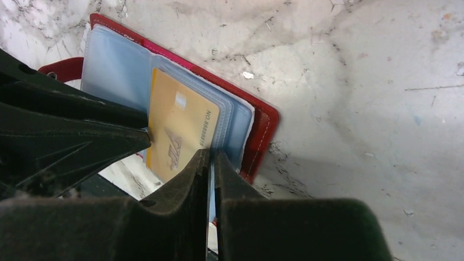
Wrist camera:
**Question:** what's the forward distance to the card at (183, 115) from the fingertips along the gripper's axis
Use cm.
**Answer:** 2.2 cm.

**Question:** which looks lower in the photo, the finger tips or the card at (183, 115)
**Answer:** The finger tips.

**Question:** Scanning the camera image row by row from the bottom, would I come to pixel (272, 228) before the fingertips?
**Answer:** Yes.

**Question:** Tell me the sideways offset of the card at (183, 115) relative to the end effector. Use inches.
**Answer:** Left: 0.7 in.

